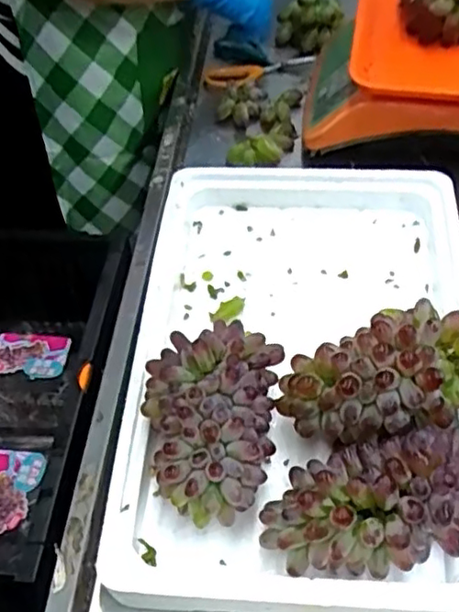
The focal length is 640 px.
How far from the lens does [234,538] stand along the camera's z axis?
0.490 metres

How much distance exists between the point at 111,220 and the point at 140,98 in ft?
0.608

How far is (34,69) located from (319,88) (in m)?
0.370

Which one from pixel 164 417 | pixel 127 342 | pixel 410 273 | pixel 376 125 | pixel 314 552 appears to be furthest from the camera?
pixel 376 125

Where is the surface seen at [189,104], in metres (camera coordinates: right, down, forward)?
(-0.053, -0.260, 0.913)

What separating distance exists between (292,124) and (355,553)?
60.1 centimetres

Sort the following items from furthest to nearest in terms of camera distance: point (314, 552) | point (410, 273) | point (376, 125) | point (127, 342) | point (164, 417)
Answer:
point (376, 125), point (410, 273), point (127, 342), point (164, 417), point (314, 552)

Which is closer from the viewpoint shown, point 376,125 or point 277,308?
point 277,308

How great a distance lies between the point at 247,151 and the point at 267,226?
0.115 meters

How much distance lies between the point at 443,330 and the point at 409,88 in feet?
1.120

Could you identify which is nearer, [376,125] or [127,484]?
[127,484]

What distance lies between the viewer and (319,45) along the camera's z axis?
39.50 inches

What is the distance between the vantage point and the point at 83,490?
519 mm

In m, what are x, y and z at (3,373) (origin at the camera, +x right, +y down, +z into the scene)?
(-0.277, 0.087, 0.781)

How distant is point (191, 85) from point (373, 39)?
260 millimetres

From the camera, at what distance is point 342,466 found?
1.499 feet

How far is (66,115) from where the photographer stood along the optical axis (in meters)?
0.891

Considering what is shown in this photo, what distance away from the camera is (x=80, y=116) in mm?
896

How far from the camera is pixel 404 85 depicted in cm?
74.6

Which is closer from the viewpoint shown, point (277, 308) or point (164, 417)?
point (164, 417)

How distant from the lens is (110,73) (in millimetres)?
872

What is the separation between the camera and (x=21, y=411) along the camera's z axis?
30.34 inches

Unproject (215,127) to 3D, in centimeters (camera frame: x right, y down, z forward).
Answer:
(-1.9, -22.6, 89.6)
